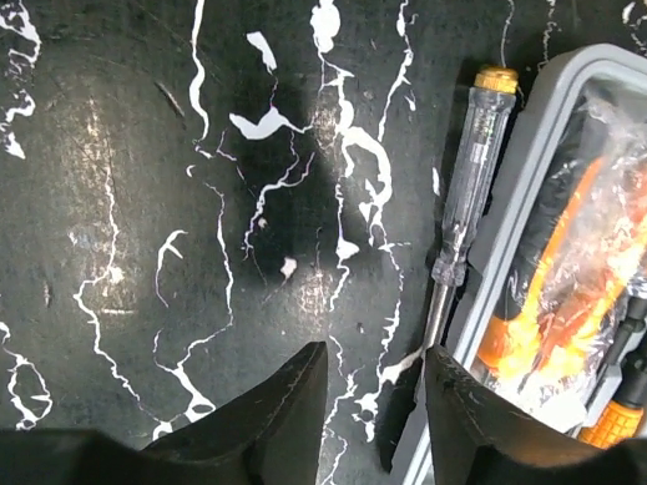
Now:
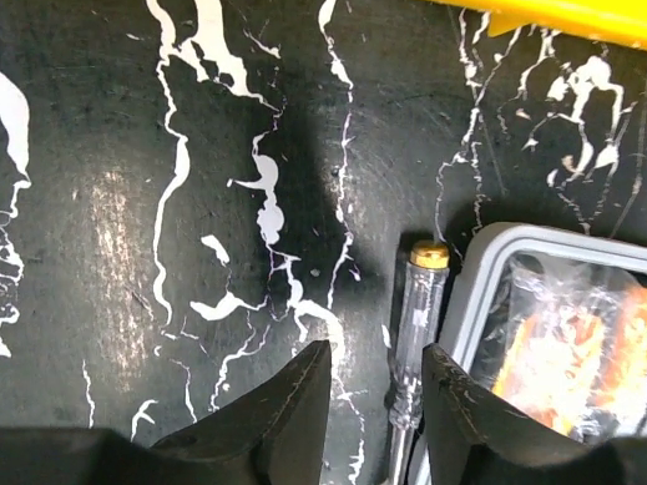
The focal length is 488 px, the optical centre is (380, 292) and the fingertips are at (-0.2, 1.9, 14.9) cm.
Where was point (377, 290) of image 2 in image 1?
[431, 125]
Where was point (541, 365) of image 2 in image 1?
[603, 215]
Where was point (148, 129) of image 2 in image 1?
out of view
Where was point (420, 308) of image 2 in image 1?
[481, 142]
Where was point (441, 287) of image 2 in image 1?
[507, 116]
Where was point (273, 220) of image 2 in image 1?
[328, 22]
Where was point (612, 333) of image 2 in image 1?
out of view
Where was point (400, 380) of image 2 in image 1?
[449, 230]
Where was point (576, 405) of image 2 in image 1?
[630, 266]
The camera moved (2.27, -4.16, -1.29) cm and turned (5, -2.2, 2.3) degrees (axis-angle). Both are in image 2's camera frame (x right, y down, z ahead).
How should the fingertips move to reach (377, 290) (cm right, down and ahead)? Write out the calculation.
Match in image 1: (431, 125)
Lens distortion: small
Without the rotation = (431, 125) rotated by (-5, 2.2, -2.3) degrees = (443, 168)
Disparity in y = 168 - 290 = -122 px
Pixels from centre = 168 - 292 = -124 px
Depth = (focal length * move down - pixels from centre * move ahead) / disparity = (488 * (-4.16) - (-124) * (-1.29)) / (-122) = (-2030.08 - 159.96) / (-122) = -2190.04 / (-122) = 18.0 cm
Right of the camera = (x - centre x) * depth / focal length = (377 - 380) * 18.0 / 488 = -0.1 cm
Down from the camera = (y - centre y) * depth / focal length = (290 - 292) * 18.0 / 488 = -0.1 cm
Offset = (right, down, depth) - fingertips = (-0.1, -0.1, 18.0) - (-0.2, 1.9, 14.9) = (0.1, -2.0, 3.1) cm
Between the fingers? no
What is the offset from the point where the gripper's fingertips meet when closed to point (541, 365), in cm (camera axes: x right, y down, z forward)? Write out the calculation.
Match in image 1: (603, 215)
Lens distortion: small
Without the rotation = (603, 215) rotated by (-5, 2.2, -2.3) degrees = (621, 248)
Disparity in y = 248 - 365 = -117 px
Pixels from centre = 248 - 292 = -44 px
Depth = (focal length * move down - pixels from centre * move ahead) / disparity = (488 * (-4.16) - (-44) * (-1.29)) / (-117) = (-2030.08 - 56.76) / (-117) = -2086.84 / (-117) = 17.8 cm
Right of the camera = (x - centre x) * depth / focal length = (541 - 380) * 17.8 / 488 = 5.9 cm
Down from the camera = (y - centre y) * depth / focal length = (365 - 292) * 17.8 / 488 = 2.7 cm
Offset = (right, down, depth) - fingertips = (5.9, 2.7, 17.8) - (-0.2, 1.9, 14.9) = (6.1, 0.8, 2.9) cm
Between the fingers? no
